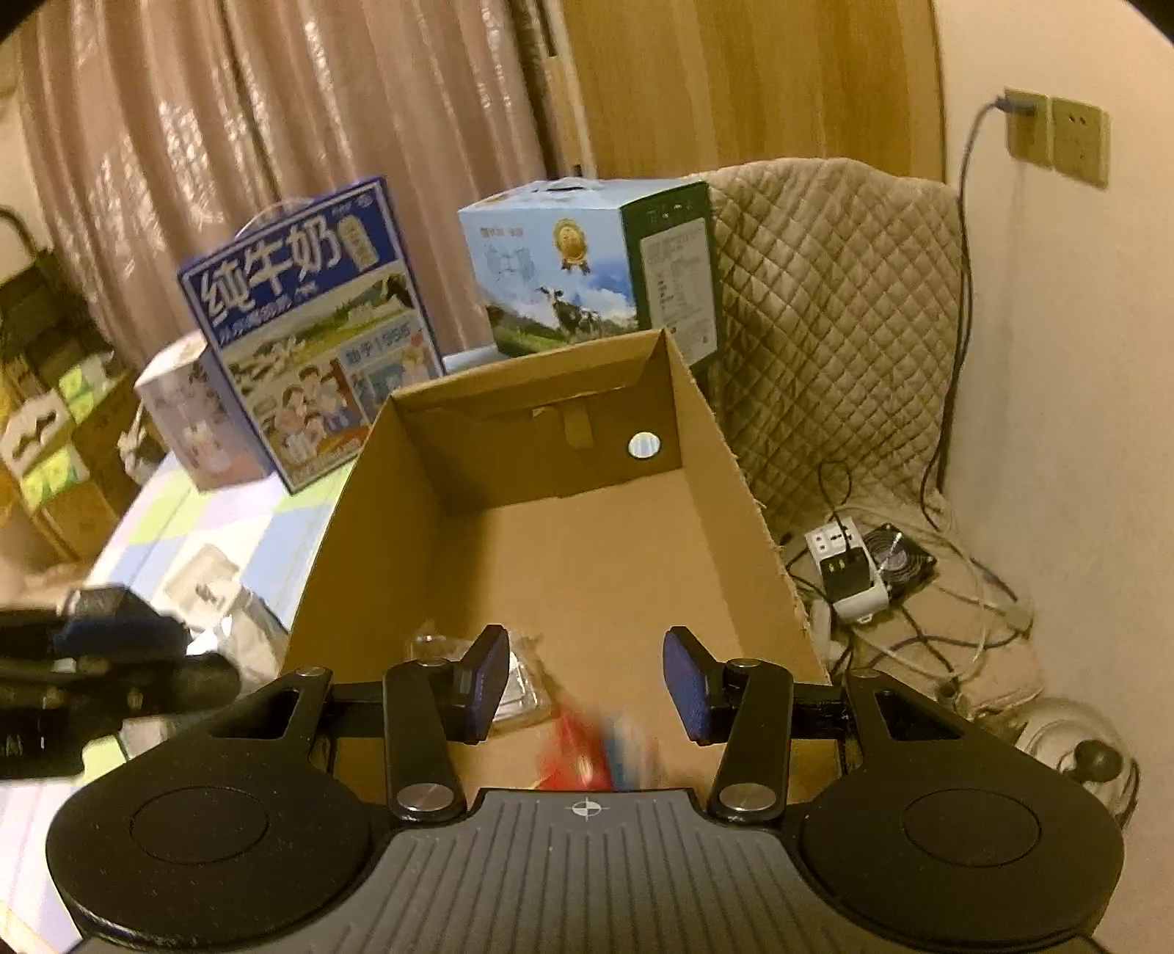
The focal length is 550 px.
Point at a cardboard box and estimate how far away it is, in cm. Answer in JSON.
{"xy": [499, 498], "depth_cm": 46.0}
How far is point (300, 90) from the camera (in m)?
1.03
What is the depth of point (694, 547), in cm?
39.2
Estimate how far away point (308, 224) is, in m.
0.43
